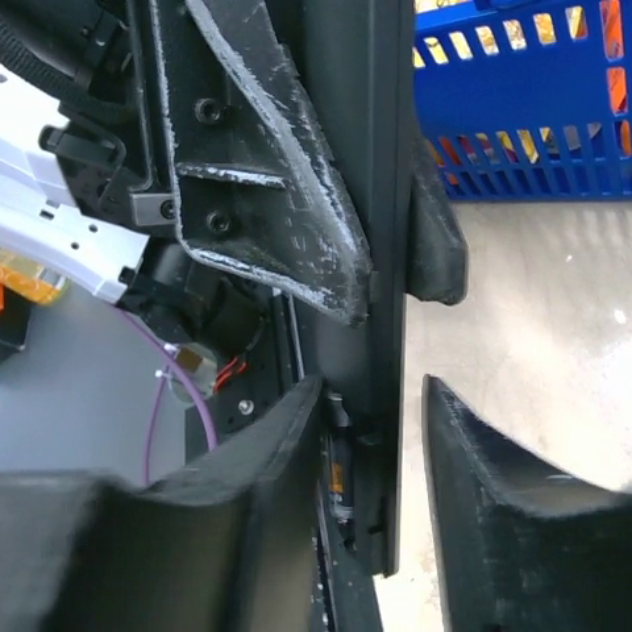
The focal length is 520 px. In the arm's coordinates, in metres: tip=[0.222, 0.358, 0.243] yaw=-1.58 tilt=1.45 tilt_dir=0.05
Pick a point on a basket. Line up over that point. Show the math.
Basket: at (537, 105)
Spot straight below the gripper: (375, 386)
Gap right in the picture ≈ 0.059 m
Gap up in the picture ≈ 0.222 m
Picture right, in the arm's axes = (cos(yaw), sin(yaw)) = (cos(-1.58), sin(-1.58)) = (-0.009, -1.000)
Picture up, in the arm's axes = (-sin(yaw), cos(yaw)) = (1.000, -0.009)
Move = gap right × picture right + gap up × picture up = 0.059 × (-0.009, -1.000) + 0.222 × (1.000, -0.009) = (0.221, -0.061) m
Target = tip + move = (0.222, 0.358) + (0.221, -0.061) = (0.443, 0.297) m
Length of the move = √(0.221² + (-0.061)²) = 0.229 m
Lined up before moving (within 0.02 m)? 0.229 ≥ 0.02, so no
